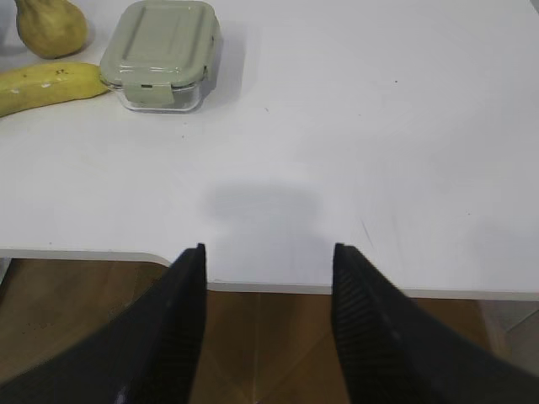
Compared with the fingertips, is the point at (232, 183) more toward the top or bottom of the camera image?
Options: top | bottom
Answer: top
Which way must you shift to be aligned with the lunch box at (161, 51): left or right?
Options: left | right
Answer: left
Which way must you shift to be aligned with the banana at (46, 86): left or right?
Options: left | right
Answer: left
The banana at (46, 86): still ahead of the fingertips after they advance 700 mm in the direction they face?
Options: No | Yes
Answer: No
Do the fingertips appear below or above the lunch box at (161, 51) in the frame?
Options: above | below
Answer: below
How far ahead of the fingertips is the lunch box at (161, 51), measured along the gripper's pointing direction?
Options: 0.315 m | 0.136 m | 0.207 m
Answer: 0.315 m
